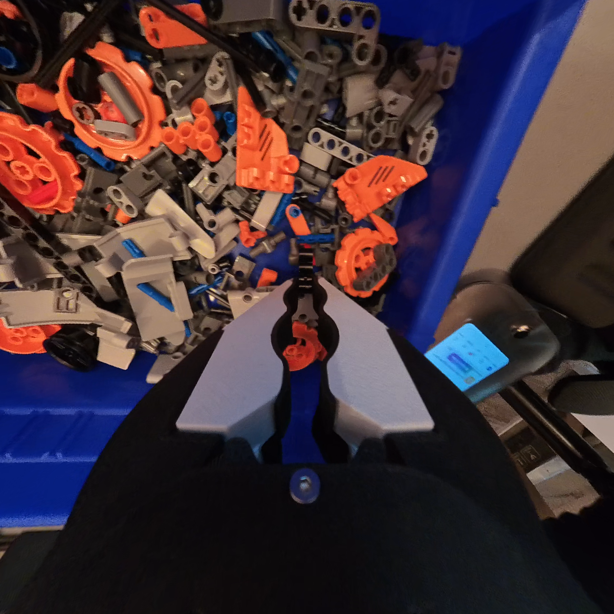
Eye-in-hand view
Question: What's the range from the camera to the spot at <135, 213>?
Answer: 130 millimeters

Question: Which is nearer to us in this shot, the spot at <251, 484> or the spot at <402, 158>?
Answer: The spot at <251, 484>

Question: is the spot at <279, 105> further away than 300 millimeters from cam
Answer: No

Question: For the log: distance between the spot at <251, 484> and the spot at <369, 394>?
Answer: 36 millimeters

